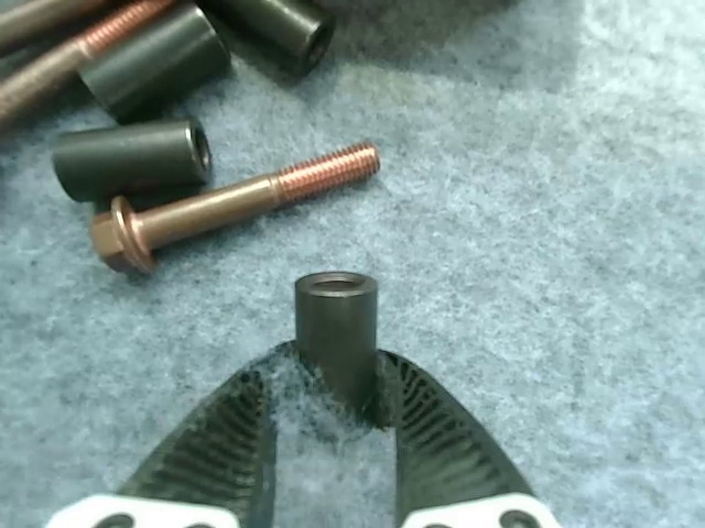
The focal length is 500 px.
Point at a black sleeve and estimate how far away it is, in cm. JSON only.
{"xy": [336, 319], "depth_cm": 9.9}
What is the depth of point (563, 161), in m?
0.143
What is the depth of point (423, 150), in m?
0.141
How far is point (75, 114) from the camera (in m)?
0.136
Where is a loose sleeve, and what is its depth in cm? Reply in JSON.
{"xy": [133, 160], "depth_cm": 12.2}
